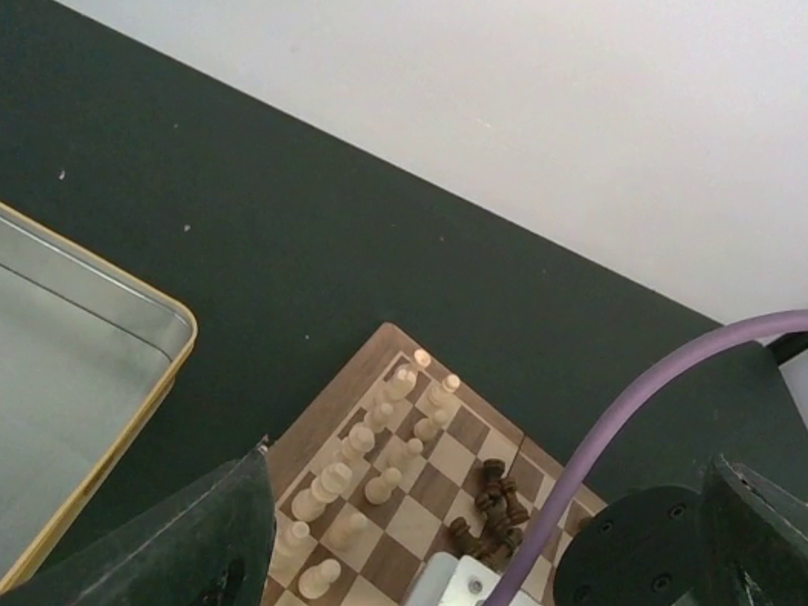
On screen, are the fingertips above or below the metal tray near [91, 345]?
below
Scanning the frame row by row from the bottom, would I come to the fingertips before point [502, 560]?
no
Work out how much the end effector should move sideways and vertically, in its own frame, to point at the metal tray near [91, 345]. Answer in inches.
left 9.4 in / down 4.5 in
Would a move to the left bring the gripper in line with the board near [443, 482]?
yes
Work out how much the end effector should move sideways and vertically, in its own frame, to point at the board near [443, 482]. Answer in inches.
left 1.3 in / down 9.0 in
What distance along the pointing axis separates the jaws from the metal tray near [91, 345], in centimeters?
23.1 cm
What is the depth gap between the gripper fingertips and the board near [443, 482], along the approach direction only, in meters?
0.243 m
